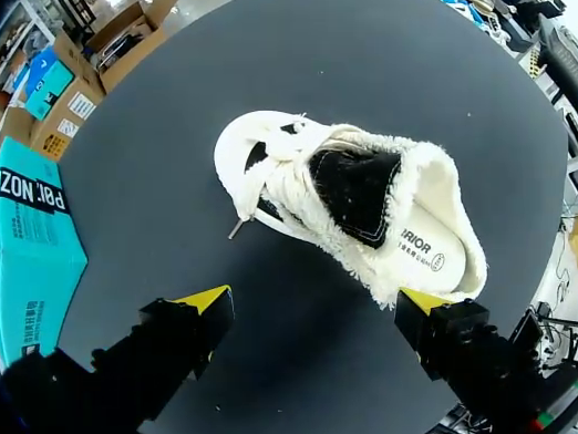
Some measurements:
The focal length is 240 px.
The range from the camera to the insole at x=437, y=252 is 6.7 in.
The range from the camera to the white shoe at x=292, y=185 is 5.1 in.
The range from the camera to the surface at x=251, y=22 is 10.4 in.
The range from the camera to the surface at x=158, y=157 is 9.2 in.
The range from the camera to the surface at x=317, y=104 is 9.0 in.
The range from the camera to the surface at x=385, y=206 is 3.2 in.
